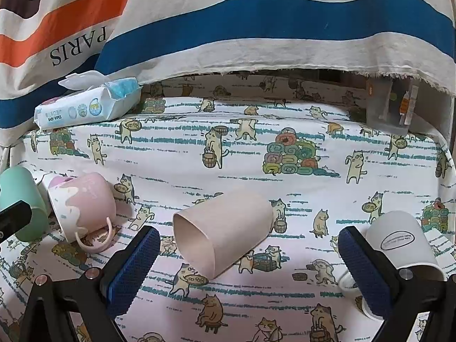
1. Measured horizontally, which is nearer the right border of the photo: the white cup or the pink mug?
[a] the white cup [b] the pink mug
[a] the white cup
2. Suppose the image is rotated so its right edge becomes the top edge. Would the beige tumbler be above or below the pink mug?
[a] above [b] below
[a] above
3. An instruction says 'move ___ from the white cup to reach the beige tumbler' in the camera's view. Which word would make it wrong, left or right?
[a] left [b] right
[b] right
